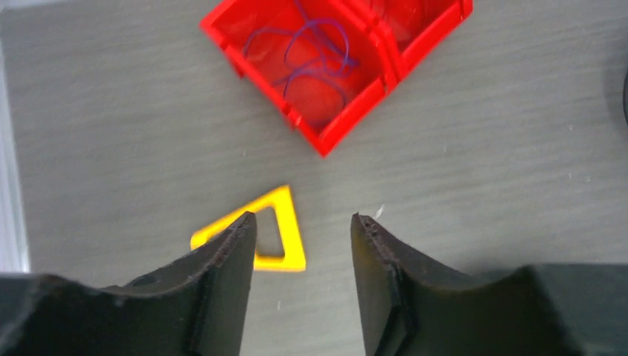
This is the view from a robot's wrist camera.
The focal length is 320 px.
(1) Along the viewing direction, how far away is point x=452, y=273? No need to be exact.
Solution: 8 centimetres
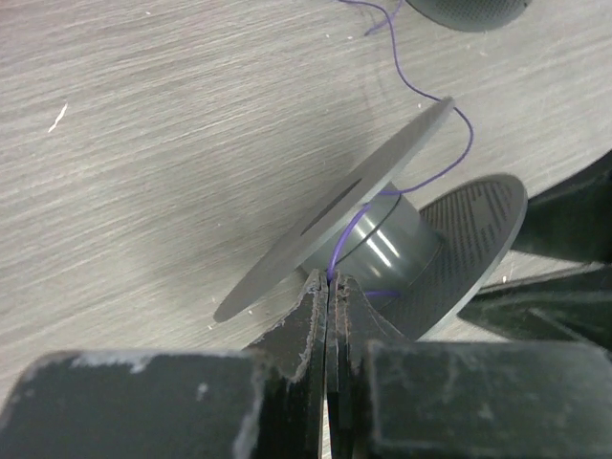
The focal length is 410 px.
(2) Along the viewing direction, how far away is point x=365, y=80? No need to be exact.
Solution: 39 centimetres
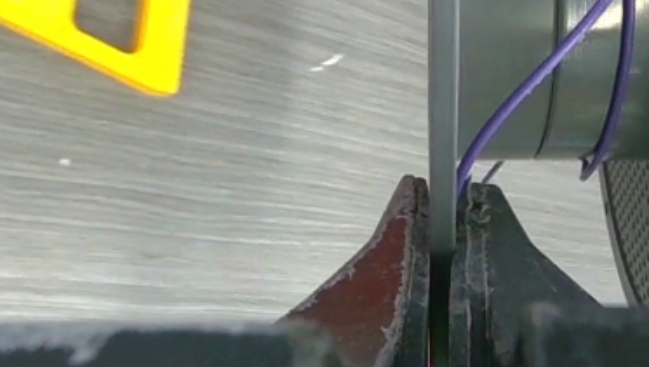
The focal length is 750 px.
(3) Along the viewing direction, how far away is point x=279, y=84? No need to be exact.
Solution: 45 centimetres
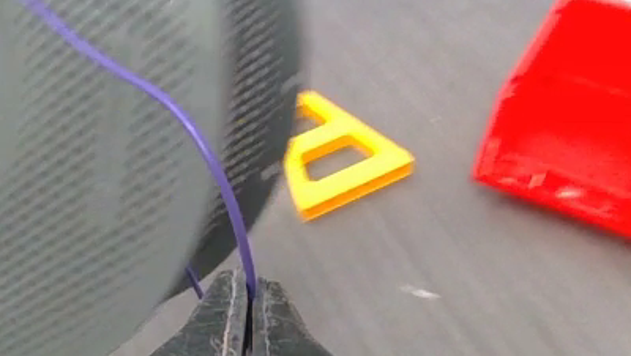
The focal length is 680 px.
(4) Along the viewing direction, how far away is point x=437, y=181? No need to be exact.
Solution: 55 centimetres
